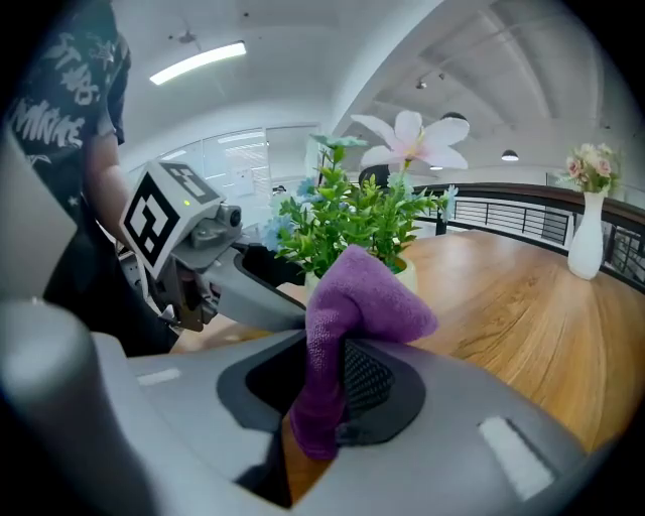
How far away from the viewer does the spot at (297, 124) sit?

That's 216.1 centimeters.

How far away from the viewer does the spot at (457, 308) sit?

That's 16.1 centimeters.

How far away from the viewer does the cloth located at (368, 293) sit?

That's 9.4 centimeters.

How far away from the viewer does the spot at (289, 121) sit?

That's 211.4 centimeters.

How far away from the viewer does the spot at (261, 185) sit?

That's 237.3 centimeters.

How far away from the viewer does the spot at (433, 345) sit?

That's 12.3 centimeters.

